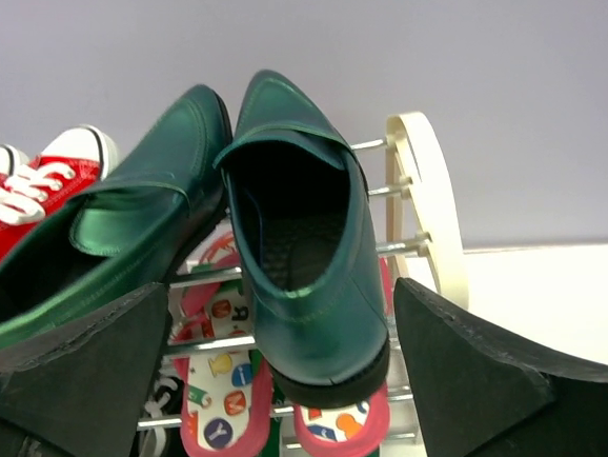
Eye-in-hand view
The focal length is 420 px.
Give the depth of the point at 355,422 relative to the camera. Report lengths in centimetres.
About 34.3 cm.
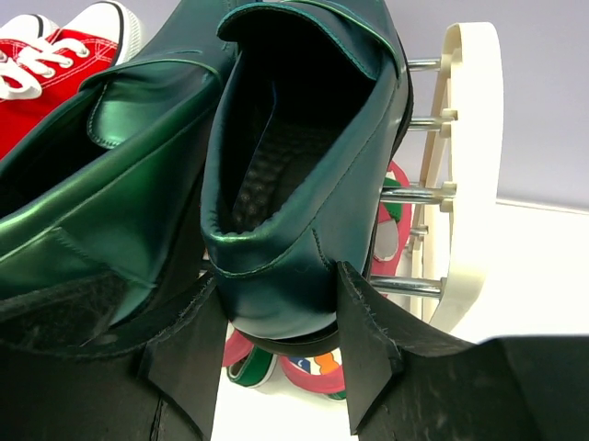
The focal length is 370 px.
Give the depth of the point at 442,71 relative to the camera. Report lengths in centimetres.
About 26.0 cm.
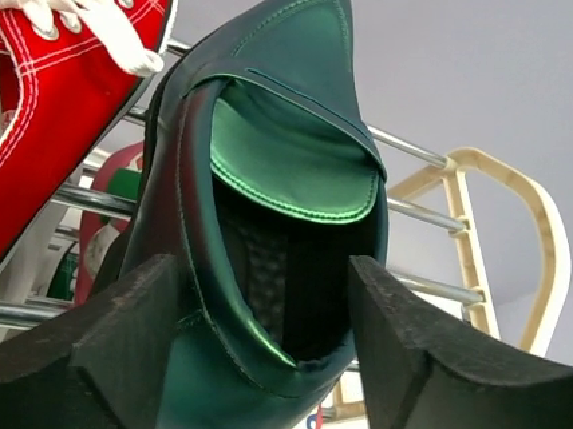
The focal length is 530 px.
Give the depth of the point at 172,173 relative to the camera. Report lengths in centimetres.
About 17.9 cm.
